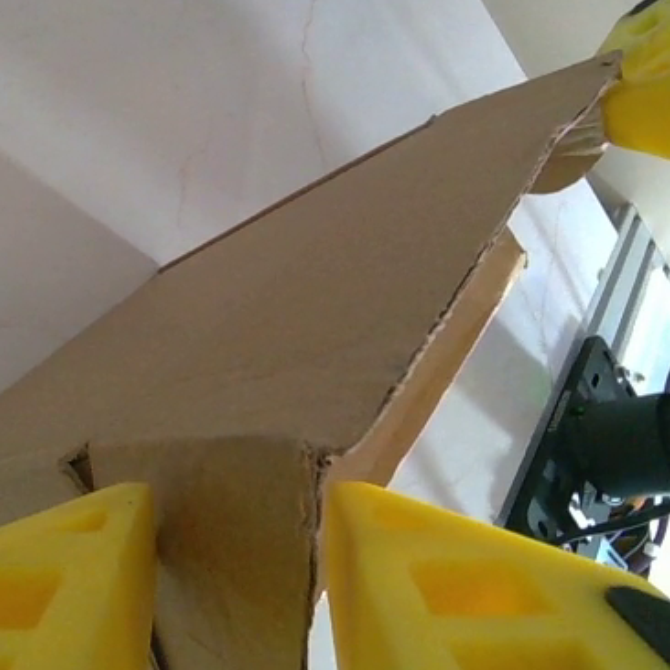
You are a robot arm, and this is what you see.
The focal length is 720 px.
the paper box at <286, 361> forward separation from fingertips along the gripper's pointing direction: 14 mm
